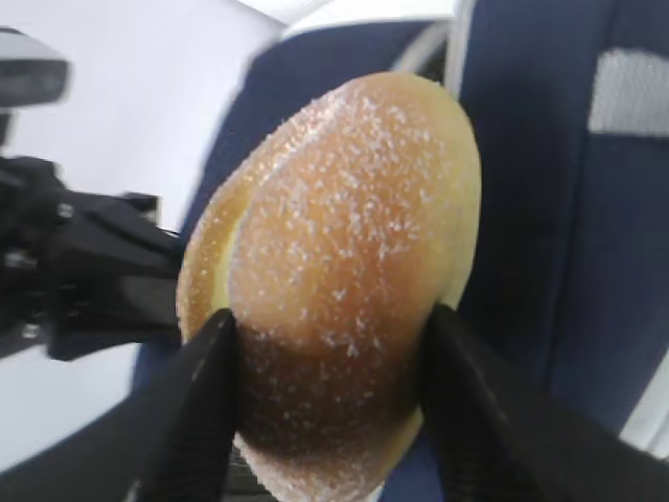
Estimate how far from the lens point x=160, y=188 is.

around 76.0cm

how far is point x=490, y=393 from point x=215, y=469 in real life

around 5.0cm

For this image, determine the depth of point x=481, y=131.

around 14.4cm

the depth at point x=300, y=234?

around 10.0cm

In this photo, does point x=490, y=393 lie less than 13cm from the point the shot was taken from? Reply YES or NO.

YES

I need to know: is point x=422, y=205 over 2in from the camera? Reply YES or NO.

YES

